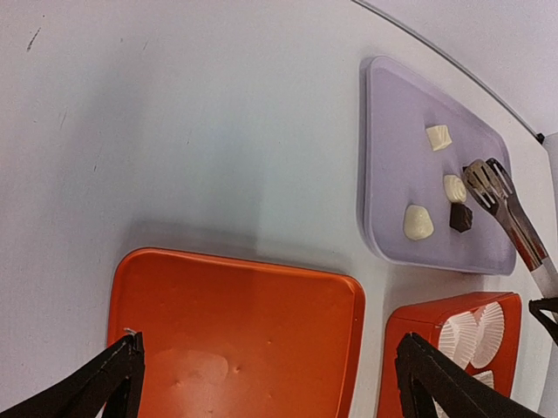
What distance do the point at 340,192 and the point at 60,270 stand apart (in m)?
0.22

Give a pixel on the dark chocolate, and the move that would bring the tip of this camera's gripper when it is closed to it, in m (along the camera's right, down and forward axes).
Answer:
(460, 218), offset (0.211, -0.037, 0.189)

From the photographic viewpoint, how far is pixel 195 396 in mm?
171

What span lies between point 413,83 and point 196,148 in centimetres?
26.9

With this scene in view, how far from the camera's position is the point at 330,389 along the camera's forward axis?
0.678 feet

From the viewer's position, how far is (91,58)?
0.18 metres

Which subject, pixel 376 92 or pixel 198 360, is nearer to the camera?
pixel 198 360

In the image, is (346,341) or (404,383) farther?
(346,341)

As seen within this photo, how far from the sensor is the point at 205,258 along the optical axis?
18.9cm

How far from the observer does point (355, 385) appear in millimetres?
216

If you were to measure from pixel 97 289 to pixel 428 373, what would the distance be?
7.26 inches

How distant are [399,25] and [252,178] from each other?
348 millimetres

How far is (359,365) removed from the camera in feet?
0.73

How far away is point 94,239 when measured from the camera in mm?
169

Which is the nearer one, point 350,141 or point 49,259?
point 49,259

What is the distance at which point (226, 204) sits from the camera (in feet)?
0.68

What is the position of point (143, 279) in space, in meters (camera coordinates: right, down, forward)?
(-0.082, 0.048, 0.175)

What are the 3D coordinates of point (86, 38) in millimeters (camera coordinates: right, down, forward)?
(-151, -136, 185)

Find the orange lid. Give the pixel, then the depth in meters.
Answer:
[235,331], 0.190 meters
